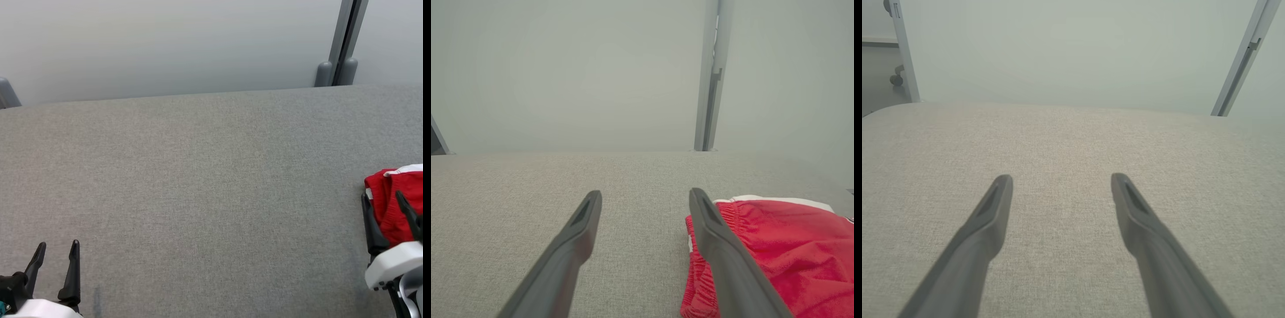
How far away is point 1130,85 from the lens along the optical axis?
0.74m

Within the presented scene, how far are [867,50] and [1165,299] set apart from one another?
9.534ft

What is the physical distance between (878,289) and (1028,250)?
0.12 meters

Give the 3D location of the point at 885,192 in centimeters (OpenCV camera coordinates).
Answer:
(-19.8, 3.6, 25.3)

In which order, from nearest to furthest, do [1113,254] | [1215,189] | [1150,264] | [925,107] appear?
[1150,264]
[1113,254]
[1215,189]
[925,107]

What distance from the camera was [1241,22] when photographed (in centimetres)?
66.3

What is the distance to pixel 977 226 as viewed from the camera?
7.8cm

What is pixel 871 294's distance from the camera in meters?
0.18

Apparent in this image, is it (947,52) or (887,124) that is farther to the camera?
(947,52)

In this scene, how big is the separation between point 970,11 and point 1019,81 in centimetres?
20.7

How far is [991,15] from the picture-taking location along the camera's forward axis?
0.58 meters

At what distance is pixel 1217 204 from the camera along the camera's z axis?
0.917 feet

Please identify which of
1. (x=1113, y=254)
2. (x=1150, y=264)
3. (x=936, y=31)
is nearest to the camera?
(x=1150, y=264)

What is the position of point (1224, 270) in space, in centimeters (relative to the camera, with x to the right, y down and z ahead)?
(13.0, 9.6, 22.1)

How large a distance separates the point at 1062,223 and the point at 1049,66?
54.7 centimetres

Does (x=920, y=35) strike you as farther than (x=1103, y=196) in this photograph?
Yes

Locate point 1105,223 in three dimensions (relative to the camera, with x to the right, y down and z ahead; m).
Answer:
(0.030, 0.062, 0.245)

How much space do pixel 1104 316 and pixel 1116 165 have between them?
0.560ft

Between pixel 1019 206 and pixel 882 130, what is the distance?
0.27 meters

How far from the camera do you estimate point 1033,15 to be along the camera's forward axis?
59.3 cm

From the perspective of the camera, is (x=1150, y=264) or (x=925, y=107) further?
(x=925, y=107)

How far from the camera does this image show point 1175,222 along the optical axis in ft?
0.83

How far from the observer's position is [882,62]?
6.189ft
